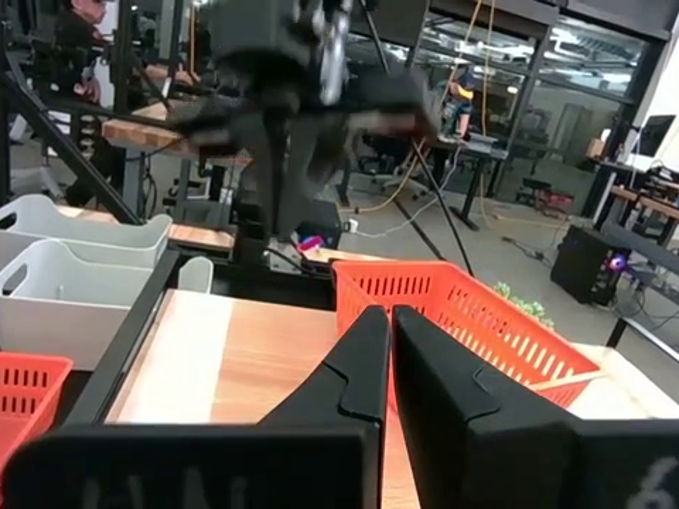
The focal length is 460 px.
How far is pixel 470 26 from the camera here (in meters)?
4.37

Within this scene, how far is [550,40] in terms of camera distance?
4389mm

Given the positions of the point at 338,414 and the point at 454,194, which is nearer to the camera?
the point at 338,414

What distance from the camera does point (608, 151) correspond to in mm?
3879

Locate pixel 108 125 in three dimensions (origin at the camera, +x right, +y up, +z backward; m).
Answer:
(-0.778, 0.436, -1.578)

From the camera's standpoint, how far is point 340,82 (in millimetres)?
297

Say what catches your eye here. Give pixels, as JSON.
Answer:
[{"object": "shelf basket", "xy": [473, 332]}]

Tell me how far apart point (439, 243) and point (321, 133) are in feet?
11.33

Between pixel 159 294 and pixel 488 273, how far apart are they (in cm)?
334.7

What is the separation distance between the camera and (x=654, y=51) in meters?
4.39

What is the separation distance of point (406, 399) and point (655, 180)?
4027 mm

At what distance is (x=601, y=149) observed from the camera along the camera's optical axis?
3.89 meters

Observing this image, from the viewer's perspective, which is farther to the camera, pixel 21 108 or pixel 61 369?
pixel 21 108

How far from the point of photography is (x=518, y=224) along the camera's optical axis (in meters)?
4.69

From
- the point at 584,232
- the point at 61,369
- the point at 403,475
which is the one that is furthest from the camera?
the point at 584,232

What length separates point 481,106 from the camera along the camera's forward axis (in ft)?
14.91

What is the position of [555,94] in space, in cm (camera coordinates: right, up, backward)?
(215.8, 160.6, -453.1)

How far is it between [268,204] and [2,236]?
40.2 centimetres
